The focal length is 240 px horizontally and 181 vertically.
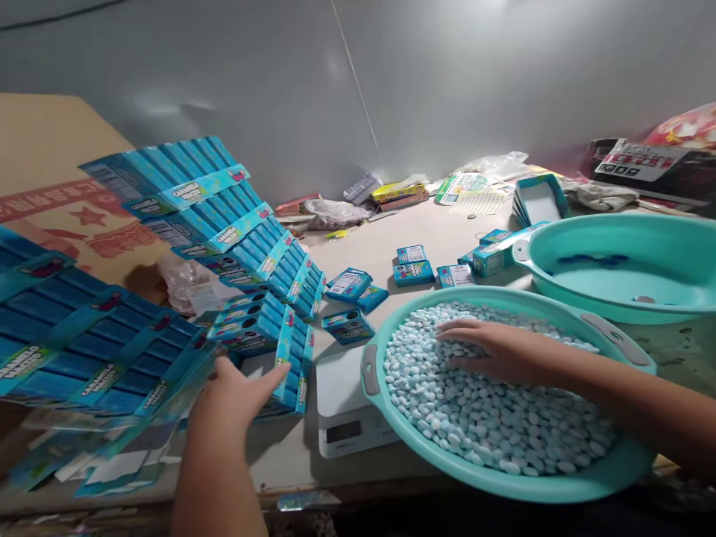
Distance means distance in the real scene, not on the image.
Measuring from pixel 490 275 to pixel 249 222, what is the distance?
0.546 meters

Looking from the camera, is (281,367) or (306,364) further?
(306,364)

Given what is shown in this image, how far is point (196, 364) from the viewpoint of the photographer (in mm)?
520

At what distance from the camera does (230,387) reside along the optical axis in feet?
0.977

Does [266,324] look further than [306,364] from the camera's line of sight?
No

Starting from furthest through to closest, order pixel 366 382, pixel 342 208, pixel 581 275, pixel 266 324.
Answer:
1. pixel 342 208
2. pixel 581 275
3. pixel 266 324
4. pixel 366 382

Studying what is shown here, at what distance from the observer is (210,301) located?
0.689 m

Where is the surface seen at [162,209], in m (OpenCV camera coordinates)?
(-0.282, -0.113, 0.363)

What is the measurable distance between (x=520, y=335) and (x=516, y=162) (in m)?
1.018

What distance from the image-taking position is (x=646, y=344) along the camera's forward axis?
324 mm

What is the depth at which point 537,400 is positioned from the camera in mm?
238

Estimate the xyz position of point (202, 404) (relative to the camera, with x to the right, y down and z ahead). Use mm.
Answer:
(-182, 214, 292)

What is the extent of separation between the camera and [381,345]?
36.0cm

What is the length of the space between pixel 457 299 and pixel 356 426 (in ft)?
0.993

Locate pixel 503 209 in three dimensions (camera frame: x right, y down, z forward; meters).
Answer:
(0.493, -0.265, 0.759)

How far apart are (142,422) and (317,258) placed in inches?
25.81

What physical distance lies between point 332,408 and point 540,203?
2.572 feet

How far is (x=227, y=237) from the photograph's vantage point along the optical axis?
42.5 centimetres

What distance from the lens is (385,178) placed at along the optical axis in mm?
1036

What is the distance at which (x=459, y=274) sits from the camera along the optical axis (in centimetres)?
53.2

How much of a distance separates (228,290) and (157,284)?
0.258 metres

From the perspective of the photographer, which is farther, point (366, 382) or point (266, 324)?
point (266, 324)

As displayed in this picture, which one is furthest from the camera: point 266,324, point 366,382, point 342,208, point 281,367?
point 342,208
